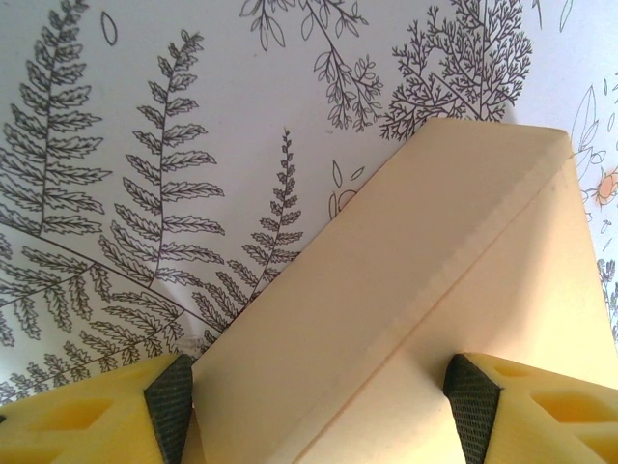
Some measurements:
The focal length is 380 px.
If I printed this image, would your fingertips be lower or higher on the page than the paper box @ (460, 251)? Lower.
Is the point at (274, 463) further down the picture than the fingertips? Yes.
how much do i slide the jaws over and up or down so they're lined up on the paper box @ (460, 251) 2.8 cm to the right, 3.5 cm up.
